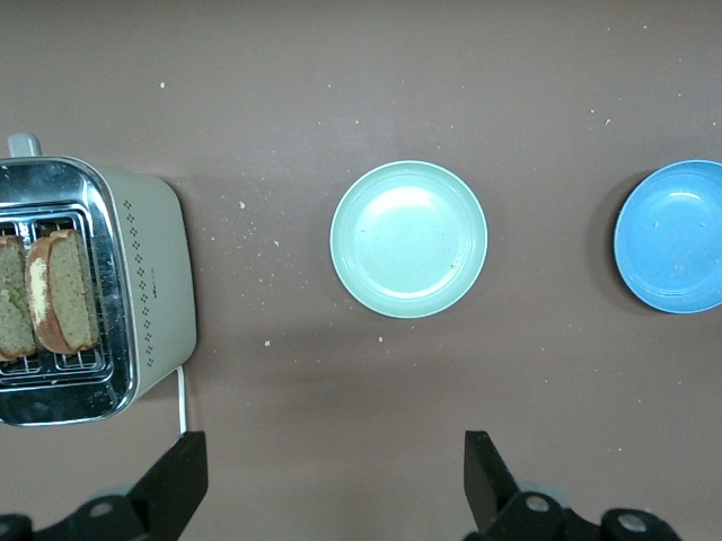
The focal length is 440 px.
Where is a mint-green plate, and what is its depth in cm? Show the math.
Position in the image: (407, 238)
Edges: (329, 240), (487, 240)
Size in the image = 487 - 329 = 158 px
Actual size: about 20.1 cm
Depth = focal length * actual size / size in the image = 440 * 20.1 / 158 = 56.0 cm
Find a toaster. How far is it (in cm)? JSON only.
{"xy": [158, 282], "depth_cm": 46.4}
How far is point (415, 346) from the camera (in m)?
0.593
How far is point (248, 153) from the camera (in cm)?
55.7
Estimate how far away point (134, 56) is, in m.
0.539
